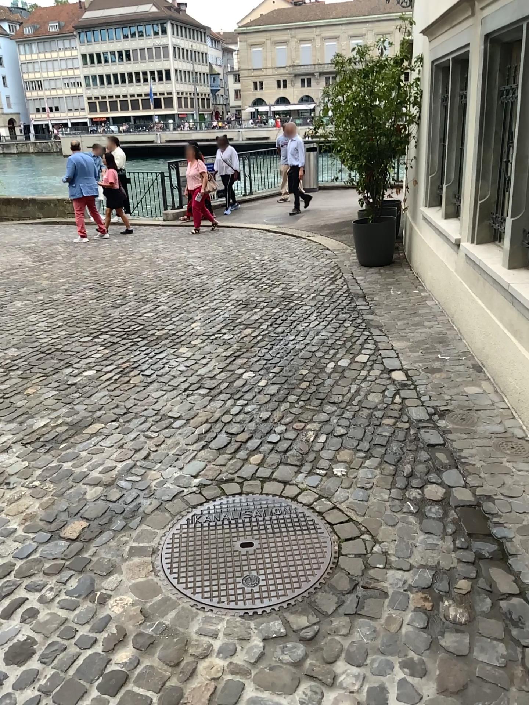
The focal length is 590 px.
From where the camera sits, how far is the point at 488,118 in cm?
419

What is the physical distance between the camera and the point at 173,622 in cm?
201

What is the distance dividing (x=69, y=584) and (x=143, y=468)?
0.84 meters

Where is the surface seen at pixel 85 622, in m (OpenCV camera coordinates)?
(-0.61, 0.96, 2.01)

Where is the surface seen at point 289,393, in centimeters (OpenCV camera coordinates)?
(17, 32, 383)

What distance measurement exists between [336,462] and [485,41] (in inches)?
125

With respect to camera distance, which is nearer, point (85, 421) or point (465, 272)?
point (85, 421)

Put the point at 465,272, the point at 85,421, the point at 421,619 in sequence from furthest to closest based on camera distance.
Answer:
1. the point at 465,272
2. the point at 85,421
3. the point at 421,619

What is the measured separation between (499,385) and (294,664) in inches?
94.2

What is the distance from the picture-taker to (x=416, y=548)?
2326 mm

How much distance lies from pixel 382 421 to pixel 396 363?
3.07 feet

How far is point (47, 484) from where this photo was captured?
9.37 feet

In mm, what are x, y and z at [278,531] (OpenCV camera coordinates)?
(63, 790, 2475)

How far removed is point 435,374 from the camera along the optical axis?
157 inches

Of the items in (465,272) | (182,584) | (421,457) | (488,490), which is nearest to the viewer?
(182,584)

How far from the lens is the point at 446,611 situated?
2.02m

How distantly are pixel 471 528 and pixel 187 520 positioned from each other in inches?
47.4

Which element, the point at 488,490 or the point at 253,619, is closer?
the point at 253,619

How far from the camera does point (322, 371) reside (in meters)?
4.17

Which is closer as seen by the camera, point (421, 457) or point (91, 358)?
point (421, 457)

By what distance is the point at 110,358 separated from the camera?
4516 millimetres

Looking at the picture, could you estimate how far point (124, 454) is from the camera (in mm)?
3121

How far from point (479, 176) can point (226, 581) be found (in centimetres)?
353
